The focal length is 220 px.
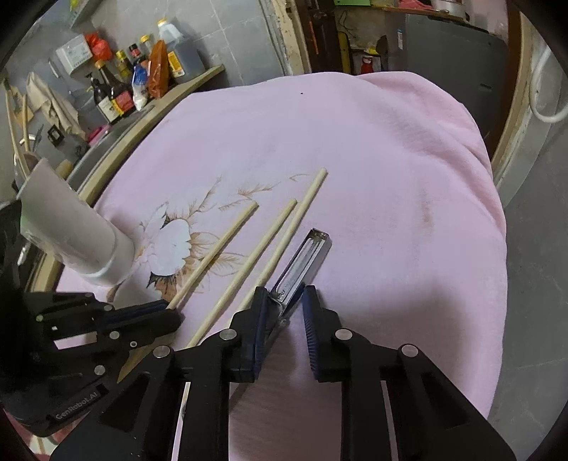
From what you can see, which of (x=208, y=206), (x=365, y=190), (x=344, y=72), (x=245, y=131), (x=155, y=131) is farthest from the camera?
(x=344, y=72)

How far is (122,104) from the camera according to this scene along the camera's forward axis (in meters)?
0.494

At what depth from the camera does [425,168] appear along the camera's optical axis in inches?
5.38

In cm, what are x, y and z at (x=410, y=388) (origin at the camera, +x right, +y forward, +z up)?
(4.0, 4.7, -5.0)

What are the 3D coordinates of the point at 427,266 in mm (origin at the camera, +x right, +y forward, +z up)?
(83, 106, -20)

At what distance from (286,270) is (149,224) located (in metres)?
0.146

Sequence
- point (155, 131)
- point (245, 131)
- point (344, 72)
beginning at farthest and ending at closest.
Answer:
point (344, 72) > point (155, 131) > point (245, 131)

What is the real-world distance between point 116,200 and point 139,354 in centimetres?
21.2

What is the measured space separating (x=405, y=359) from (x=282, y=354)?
66mm

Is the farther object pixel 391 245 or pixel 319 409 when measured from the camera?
pixel 391 245

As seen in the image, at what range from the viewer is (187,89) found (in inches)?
17.68

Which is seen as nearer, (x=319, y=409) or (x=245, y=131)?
(x=319, y=409)

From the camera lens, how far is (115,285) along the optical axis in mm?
156

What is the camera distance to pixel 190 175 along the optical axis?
7.95 inches

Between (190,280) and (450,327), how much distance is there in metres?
0.168

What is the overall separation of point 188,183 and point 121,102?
66.8 cm

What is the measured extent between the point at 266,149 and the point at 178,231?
0.107 metres

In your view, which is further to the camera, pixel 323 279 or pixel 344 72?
pixel 344 72

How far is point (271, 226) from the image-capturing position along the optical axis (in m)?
0.150

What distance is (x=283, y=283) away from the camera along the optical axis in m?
0.122

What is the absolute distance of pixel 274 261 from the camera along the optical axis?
136 mm

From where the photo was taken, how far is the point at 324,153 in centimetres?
17.3

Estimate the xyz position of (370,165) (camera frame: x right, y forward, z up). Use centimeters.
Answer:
(6.6, 15.4, 5.0)
